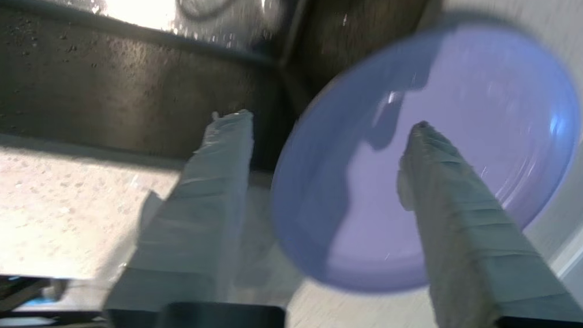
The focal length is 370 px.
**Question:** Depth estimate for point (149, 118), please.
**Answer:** 27.3 cm

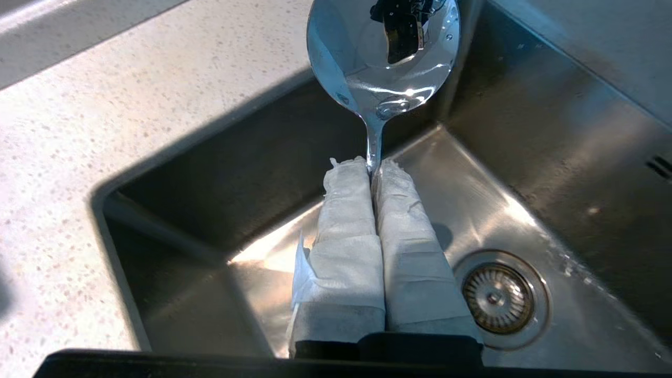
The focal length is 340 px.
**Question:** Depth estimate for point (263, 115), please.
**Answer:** 30.9 cm

